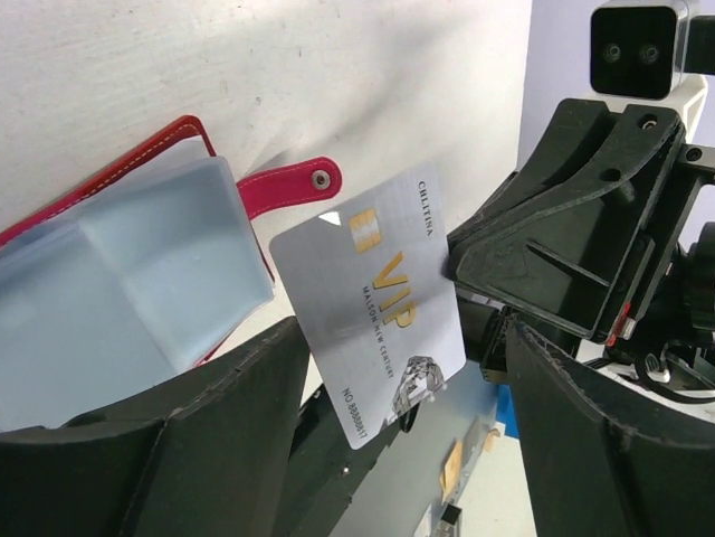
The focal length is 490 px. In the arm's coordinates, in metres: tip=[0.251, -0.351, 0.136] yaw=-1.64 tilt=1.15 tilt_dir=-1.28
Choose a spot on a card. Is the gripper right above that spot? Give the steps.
Card: at (360, 260)
Where the gripper would land: (389, 324)
Offset right in the image: about -0.005 m
Offset up in the image: about 0.025 m
Image right, in the arm's axes = (cos(yaw), sin(yaw)) = (cos(-1.64), sin(-1.64)) = (-0.069, -0.998)
Image up, in the arm's axes = (-sin(yaw), cos(yaw)) = (0.998, -0.069)
Move = offset right * image right + offset up * image up = -0.005 * (-0.069, -0.998) + 0.025 * (0.998, -0.069) = (0.025, 0.003) m
New position = tip + move = (0.251, -0.351) + (0.025, 0.003) = (0.276, -0.348) m
Distance to move = sqrt(0.025^2 + 0.003^2) = 0.025 m
Lined up (within 0.02 m)? 0.025 >= 0.02, so no
